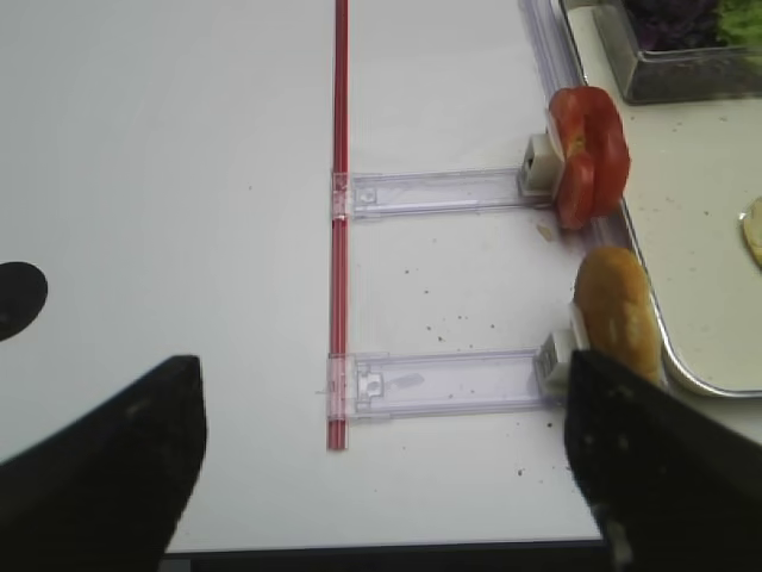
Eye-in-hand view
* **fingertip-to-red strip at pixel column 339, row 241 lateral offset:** left by 2.7 cm
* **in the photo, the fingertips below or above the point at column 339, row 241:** below
